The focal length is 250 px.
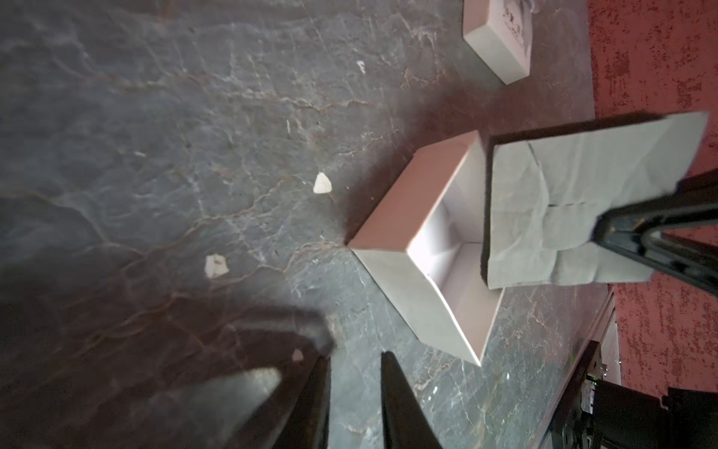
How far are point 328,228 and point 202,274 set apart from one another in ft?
0.157

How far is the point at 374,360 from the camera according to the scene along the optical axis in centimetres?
12.0

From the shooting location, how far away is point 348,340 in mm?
111

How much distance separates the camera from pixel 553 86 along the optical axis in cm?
31.3

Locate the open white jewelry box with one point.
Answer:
(418, 249)

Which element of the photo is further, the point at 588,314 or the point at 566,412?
the point at 588,314

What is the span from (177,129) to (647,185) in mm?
168

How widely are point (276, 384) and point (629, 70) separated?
27.87 inches

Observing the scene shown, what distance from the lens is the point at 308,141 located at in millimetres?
102

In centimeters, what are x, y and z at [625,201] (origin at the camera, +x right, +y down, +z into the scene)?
(10.9, -0.8, 10.2)

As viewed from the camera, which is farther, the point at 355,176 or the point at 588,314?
the point at 588,314

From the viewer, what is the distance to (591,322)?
39.5 cm

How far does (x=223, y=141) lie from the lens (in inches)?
3.28

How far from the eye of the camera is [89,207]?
0.209 ft

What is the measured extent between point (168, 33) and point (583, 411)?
0.460 meters

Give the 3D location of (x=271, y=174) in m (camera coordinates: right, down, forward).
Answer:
(-0.031, -0.017, 0.093)

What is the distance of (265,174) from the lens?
0.091 metres
